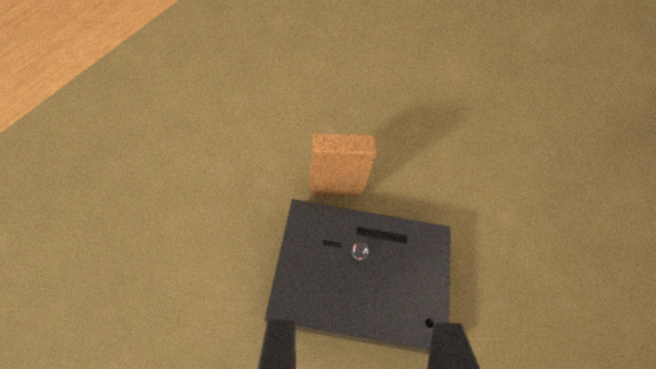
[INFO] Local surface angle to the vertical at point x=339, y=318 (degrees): 90
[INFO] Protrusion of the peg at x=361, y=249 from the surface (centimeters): 1.0
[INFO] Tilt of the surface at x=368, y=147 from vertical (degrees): 89
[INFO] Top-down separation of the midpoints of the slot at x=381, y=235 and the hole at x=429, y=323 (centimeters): 6.7
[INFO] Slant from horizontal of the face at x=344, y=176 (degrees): 90
